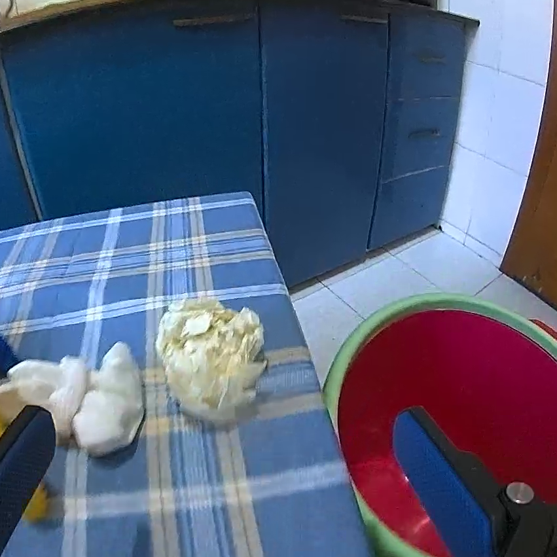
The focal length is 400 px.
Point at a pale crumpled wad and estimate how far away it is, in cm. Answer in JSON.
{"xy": [211, 351], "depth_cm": 21.0}
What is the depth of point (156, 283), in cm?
31.9
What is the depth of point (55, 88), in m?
0.538
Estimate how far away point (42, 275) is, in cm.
33.9
